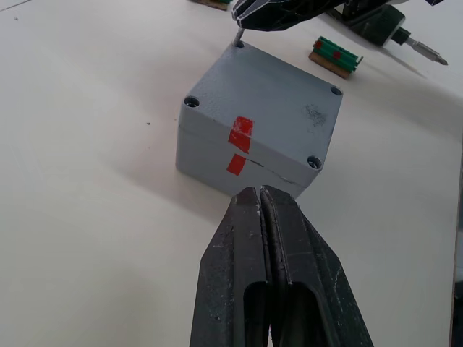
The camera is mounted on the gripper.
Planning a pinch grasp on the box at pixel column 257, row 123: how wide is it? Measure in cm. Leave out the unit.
7.7
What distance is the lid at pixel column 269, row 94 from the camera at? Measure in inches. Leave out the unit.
6.4
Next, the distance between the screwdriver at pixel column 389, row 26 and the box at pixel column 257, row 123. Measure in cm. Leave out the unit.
27.2
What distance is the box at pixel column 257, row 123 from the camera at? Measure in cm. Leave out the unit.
14.7
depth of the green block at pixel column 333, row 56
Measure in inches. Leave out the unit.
11.2
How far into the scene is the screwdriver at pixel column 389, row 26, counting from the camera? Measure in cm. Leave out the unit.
31.5
